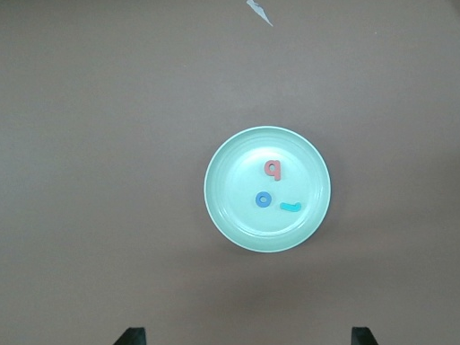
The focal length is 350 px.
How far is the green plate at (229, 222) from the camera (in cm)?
54.4
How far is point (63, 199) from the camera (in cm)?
57.2
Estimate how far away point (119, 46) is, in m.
0.54
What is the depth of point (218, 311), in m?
0.60
